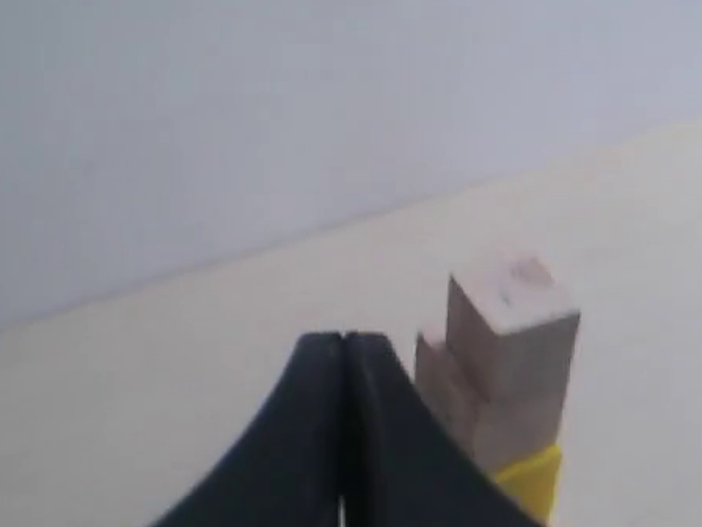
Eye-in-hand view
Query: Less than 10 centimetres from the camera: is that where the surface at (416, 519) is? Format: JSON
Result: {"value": true}
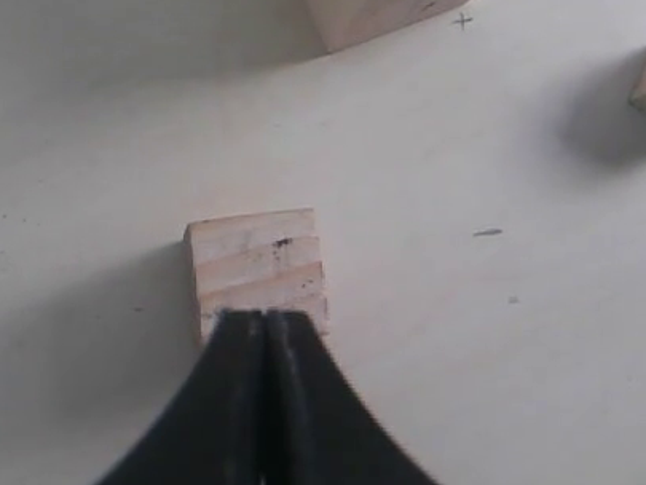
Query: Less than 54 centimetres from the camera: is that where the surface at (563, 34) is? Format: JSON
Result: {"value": true}
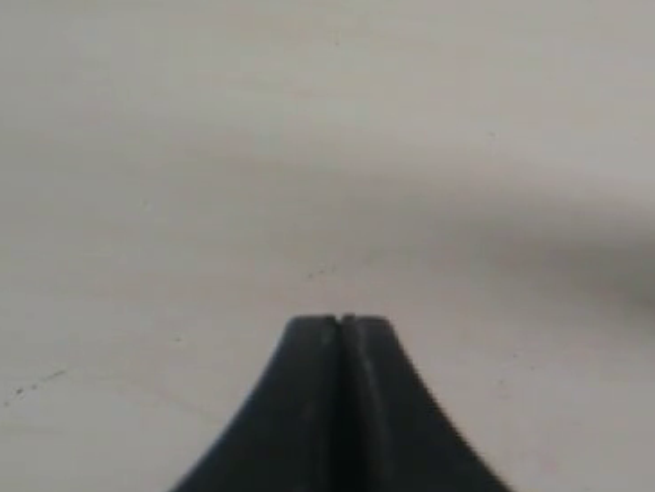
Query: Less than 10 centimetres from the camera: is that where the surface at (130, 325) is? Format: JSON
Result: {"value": false}
